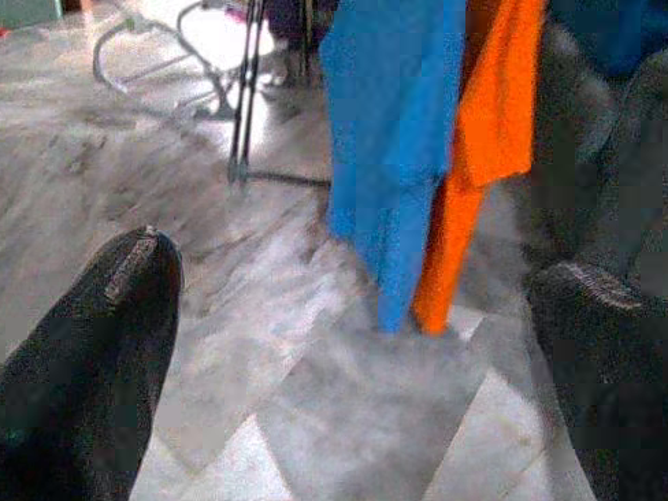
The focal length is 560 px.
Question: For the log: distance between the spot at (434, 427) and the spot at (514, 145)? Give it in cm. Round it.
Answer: 47

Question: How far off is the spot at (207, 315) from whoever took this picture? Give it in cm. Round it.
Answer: 108

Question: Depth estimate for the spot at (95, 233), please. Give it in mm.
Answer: 1250

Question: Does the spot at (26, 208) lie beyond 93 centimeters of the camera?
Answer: Yes.

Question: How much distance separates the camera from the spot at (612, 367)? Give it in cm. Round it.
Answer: 8

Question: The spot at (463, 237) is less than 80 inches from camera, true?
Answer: Yes.

